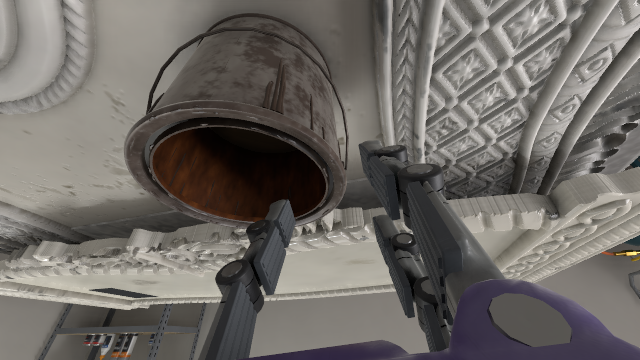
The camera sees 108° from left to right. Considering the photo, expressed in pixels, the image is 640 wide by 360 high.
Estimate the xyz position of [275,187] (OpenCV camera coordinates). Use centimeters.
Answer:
(-6.6, 1.1, 34.6)

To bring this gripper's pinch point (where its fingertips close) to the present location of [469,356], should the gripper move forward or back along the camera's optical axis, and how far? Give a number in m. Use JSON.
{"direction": "back", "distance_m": 0.119}

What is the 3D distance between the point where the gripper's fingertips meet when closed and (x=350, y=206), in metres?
0.47

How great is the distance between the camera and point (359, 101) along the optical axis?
13.71 inches

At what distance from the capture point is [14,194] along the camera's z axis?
1.831 ft

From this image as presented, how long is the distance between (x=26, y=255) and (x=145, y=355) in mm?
2063

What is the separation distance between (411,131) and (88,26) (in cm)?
42.9

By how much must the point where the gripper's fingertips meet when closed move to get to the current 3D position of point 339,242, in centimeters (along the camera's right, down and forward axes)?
(3.2, 9.9, 30.8)

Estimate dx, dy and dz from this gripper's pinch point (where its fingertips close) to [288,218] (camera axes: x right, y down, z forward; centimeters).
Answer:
(-2.7, 0.2, 0.7)

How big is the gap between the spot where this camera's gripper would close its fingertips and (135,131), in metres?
0.15

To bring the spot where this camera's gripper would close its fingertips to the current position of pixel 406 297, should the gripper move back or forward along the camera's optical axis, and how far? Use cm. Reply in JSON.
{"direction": "back", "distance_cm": 3.9}

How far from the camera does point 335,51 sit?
28.8 centimetres

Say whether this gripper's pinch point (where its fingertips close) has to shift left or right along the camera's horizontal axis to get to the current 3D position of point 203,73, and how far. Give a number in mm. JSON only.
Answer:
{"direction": "left", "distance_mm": 99}

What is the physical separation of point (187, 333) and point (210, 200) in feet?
7.21

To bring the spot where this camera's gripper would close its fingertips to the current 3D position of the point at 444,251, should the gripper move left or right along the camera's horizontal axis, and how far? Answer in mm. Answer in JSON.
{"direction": "right", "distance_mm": 18}

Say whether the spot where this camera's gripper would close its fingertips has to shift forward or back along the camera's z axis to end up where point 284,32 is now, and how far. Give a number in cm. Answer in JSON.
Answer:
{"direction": "forward", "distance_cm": 10.2}

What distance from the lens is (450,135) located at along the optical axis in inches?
14.46

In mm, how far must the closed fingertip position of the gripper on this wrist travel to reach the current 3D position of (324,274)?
691

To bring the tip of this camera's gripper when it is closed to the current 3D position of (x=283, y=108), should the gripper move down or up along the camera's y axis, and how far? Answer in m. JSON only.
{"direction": "up", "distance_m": 0.077}

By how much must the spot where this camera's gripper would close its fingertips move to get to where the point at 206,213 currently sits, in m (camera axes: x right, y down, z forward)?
(-0.142, 0.017, 0.134)
